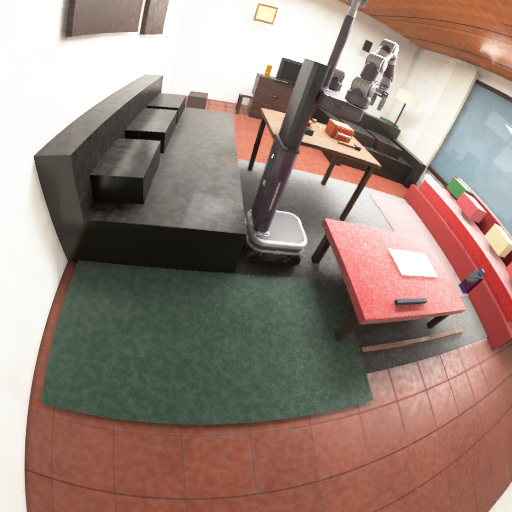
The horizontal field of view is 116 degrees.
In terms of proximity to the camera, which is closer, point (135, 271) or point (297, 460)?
point (297, 460)

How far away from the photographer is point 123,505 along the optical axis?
667mm

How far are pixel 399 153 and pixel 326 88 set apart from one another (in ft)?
12.096

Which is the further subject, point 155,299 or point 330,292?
point 330,292

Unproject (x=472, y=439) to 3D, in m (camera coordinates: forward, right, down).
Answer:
(1.192, 1.885, 1.598)

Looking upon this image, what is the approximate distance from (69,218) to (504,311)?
167.46 inches

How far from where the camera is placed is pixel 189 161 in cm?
192.0

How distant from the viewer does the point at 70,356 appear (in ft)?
3.524

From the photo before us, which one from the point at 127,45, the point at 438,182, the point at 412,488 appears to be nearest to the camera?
the point at 412,488

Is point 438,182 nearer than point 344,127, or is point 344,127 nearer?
point 344,127

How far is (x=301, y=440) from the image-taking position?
1.139 meters

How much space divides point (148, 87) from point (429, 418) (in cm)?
387.6

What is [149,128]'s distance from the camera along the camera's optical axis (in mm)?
1779

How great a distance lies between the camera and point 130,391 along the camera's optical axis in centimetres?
107.8

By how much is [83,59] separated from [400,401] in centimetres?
319.3

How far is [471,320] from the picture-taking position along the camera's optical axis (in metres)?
2.162

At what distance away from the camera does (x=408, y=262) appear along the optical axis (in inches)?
69.17

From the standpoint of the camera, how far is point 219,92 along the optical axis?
4.741m

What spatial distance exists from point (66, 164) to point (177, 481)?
1671 mm

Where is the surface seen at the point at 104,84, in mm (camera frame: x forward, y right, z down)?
(1465, -1232, -1395)

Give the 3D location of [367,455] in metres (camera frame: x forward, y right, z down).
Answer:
(1.110, 0.687, 1.229)

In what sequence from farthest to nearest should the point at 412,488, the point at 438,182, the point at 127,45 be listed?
1. the point at 438,182
2. the point at 127,45
3. the point at 412,488

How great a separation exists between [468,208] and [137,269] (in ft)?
13.572
